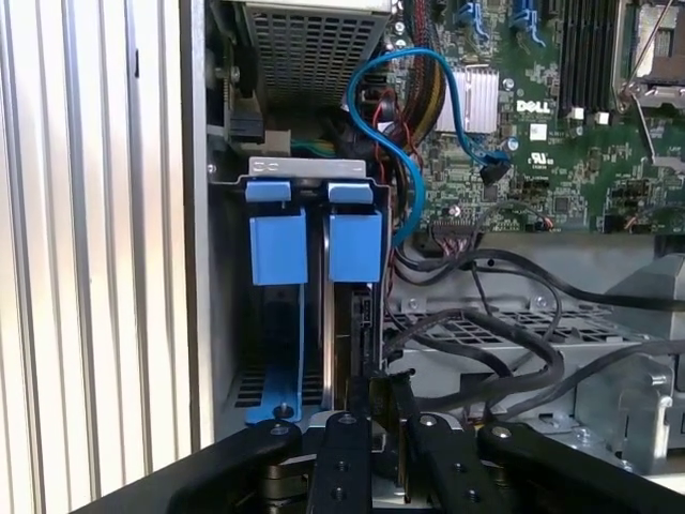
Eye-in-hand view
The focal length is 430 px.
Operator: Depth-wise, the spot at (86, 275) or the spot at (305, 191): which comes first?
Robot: the spot at (305, 191)
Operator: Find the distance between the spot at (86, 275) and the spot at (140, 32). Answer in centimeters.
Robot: about 17.2 cm
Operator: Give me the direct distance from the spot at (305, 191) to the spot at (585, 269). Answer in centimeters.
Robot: about 27.9 cm
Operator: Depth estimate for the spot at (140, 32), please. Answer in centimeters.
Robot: about 28.6 cm
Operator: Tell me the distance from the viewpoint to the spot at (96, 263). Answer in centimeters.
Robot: about 29.6 cm
